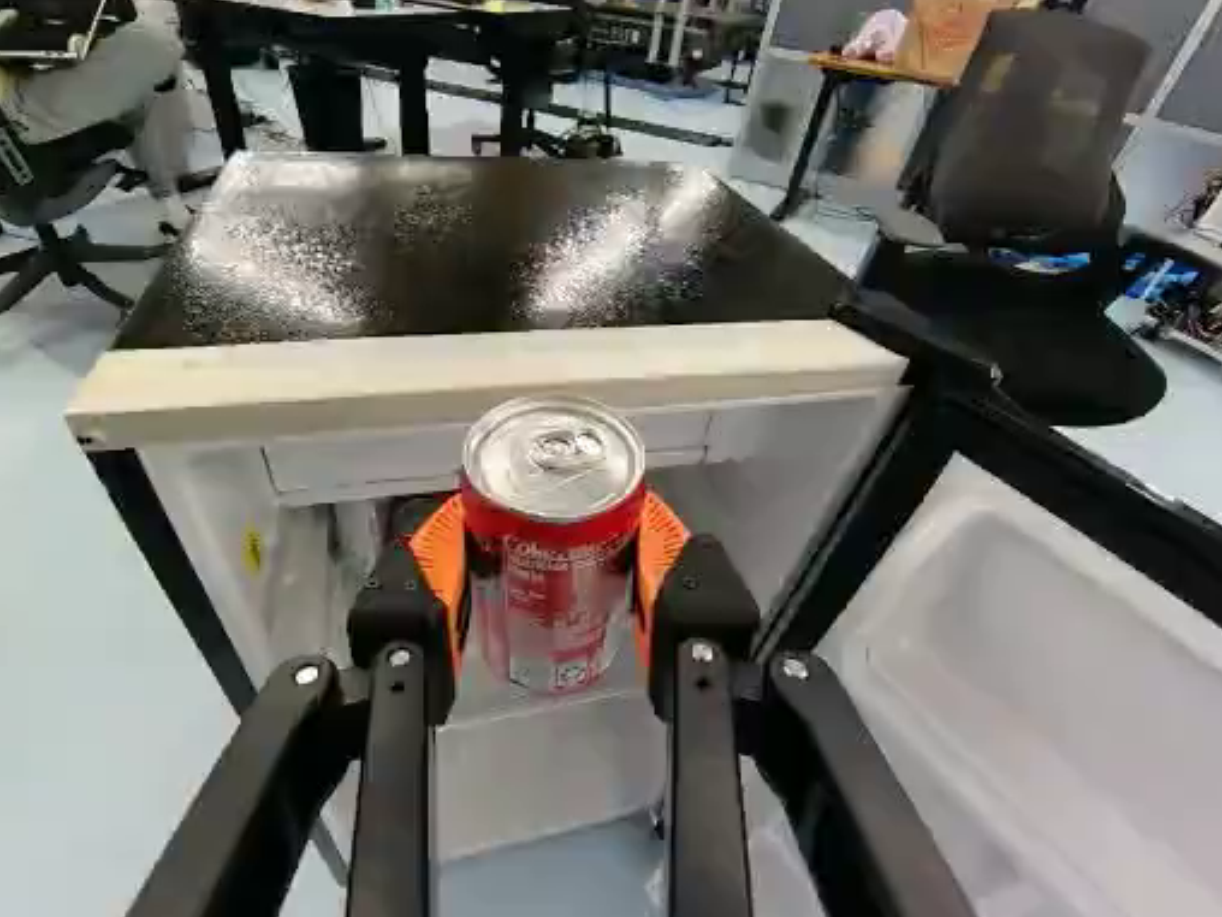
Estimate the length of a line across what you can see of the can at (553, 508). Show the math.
True size ≈ 10.8 cm
Endpoints: (553, 398), (553, 691)
Size in pixels = 691 - 398 = 293 px
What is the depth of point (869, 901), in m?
0.086
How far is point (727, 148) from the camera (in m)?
3.935
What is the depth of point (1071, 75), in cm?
114.3
